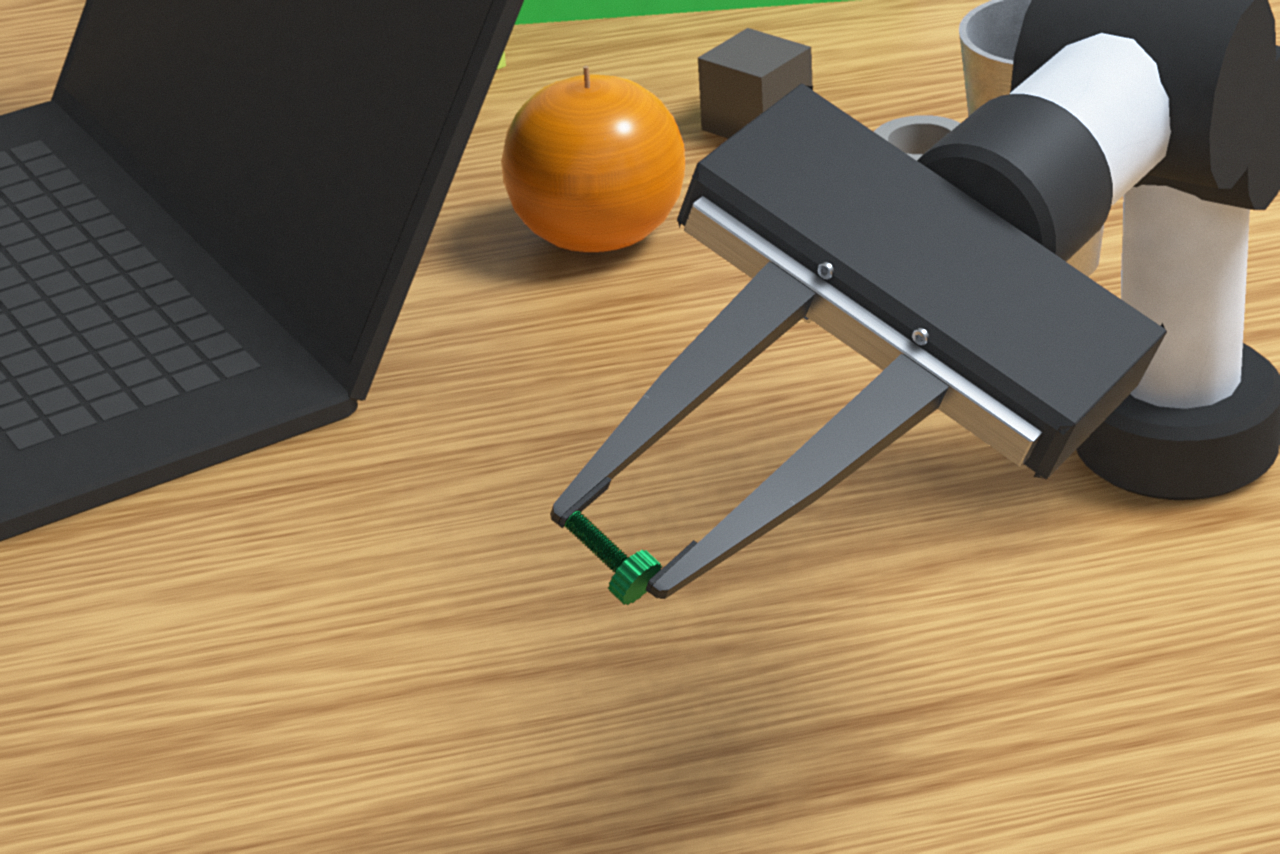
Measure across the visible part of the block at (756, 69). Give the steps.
Real span ≈ 5.7 cm
Endpoints: (700, 105), (799, 43)
Span in pixels = sqrt((799 - 700)^2 + (105 - 43)^2) = 117 px
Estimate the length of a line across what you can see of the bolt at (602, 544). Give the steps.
Real span ≈ 2.8 cm
Endpoints: (572, 514), (645, 587)
Span in pixels = sqrt((645 - 572)^2 + (587 - 514)^2) = 103 px
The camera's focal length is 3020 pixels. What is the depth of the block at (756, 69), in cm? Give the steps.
Distance = focal length * real span / span in pixels = 3020 * 5.7 / 117 = 147.1 cm
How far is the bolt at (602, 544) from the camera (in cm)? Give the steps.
Distance = focal length * real span / span in pixels = 3020 * 2.8 / 103 = 82.1 cm
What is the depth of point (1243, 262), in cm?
117.1
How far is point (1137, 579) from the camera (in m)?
1.157
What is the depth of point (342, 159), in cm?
131.3
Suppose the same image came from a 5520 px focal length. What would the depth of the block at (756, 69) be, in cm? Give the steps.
Distance = focal length * real span / span in pixels = 5520 * 5.7 / 117 = 268.9 cm
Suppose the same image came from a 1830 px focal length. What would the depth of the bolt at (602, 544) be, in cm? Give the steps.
Distance = focal length * real span / span in pixels = 1830 * 2.8 / 103 = 49.7 cm
